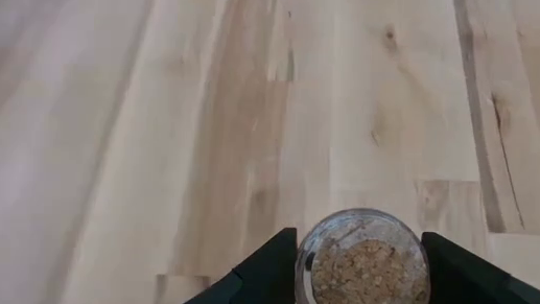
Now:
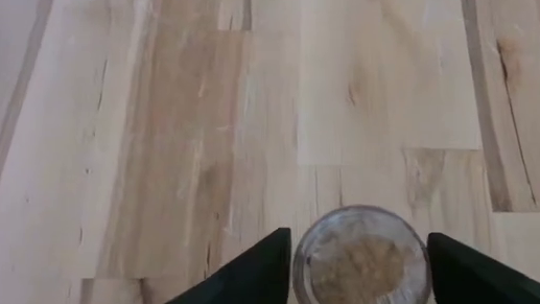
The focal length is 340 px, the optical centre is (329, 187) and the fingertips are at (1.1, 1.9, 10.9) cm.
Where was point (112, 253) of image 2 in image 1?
[181, 255]
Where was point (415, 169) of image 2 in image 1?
[425, 197]
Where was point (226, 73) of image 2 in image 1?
[273, 115]
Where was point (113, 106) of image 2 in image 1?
[183, 138]
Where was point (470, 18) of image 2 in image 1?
[470, 75]
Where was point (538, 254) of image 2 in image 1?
[526, 268]
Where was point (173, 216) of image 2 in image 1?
[230, 228]
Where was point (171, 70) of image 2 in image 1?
[230, 112]
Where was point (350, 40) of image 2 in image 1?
[373, 90]
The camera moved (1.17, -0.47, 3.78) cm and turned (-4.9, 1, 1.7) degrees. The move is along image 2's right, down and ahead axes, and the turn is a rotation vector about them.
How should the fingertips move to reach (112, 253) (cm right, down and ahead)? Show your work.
Same point in image 1: (181, 255)
Lens distortion: small
With the camera's turn undone = (181, 255) rotated by (4.9, -1, -1.7) degrees = (178, 230)
Disparity in x = 178 − 112 = 66 px
Pixels from centre = 178 − 329 = -151 px
Depth = (focal length × move right − pixels from centre × move ahead) / disparity = (340 × 1.17 − (-151) × 3.78) / 66 = (397.8 − (-570.78)) / 66 = 968.58 / 66 = 14.7 cm
Right of the camera = (x − centre x) × depth / focal length = (112 − 329) × 14.7 / 340 = -9.4 cm
Down from the camera = (y − centre y) × depth / focal length = (253 − 187) × 14.7 / 340 = 2.9 cm
From the fingertips = (right, down, depth) − fingertips = (-9.4, 2.9, 14.7) − (1.1, 1.9, 10.9) = (-10.5, 1.0, 3.8) cm
Between the fingers? no
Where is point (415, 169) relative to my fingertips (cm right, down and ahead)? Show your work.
Same point in image 1: (425, 197)
Lens distortion: small
With the camera's turn undone = (425, 197) rotated by (4.9, -1, -1.7) degrees = (419, 165)
Disparity in x = 419 − 415 = 4 px, too small to triangulate
Depth ≈ 15.9 cm
Right of the camera = (x − centre x) × depth / focal length = (415 − 329) × 15.9 / 340 = 4.0 cm
Down from the camera = (y − centre y) × depth / focal length = (169 − 187) × 15.9 / 340 = -0.8 cm
From the fingertips = (right, down, depth) − fingertips = (4.0, -0.8, 15.9) − (1.1, 1.9, 10.9) = (2.9, -2.7, 5.0) cm
Between the fingers? no
